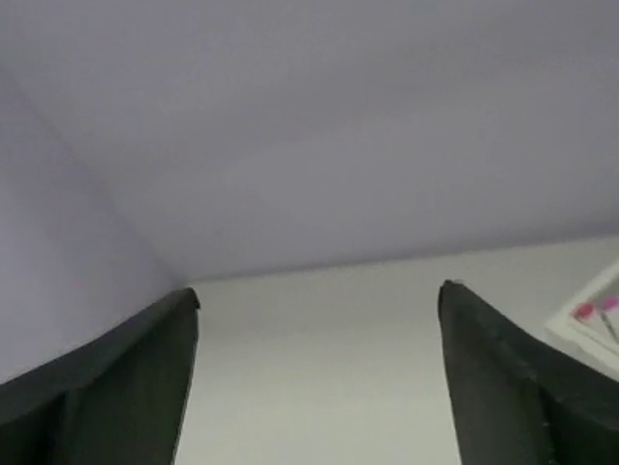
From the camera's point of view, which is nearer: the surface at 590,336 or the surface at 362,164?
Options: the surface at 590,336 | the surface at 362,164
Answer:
the surface at 590,336
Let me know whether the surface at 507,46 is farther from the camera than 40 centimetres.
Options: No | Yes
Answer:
Yes
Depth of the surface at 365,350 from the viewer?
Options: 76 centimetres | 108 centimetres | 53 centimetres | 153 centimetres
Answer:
76 centimetres
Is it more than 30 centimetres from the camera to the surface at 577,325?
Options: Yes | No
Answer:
Yes
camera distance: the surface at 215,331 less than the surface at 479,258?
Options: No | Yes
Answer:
No
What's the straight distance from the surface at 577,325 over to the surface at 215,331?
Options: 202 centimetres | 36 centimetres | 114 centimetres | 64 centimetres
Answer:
64 centimetres
